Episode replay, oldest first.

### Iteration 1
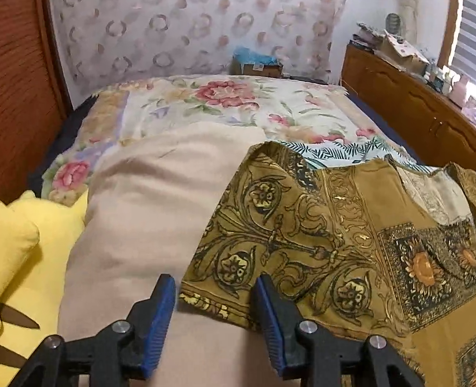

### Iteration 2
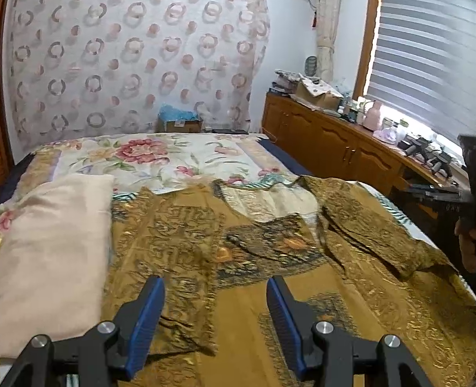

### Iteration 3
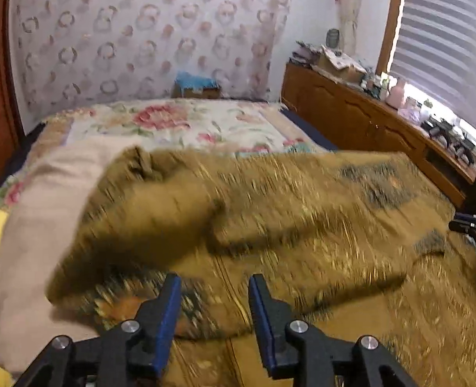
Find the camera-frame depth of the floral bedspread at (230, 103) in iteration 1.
95.3 cm
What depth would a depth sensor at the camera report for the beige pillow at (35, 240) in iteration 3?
14.1 cm
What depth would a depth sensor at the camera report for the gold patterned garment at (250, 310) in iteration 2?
20.3 cm
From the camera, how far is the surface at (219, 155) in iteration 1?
17.0 cm
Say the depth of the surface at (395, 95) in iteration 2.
151.7 cm
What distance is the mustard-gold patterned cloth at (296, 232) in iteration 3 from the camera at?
21.2 cm
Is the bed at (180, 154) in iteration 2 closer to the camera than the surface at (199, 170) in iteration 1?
No
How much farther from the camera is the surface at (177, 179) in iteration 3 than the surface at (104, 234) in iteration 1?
7.3 cm
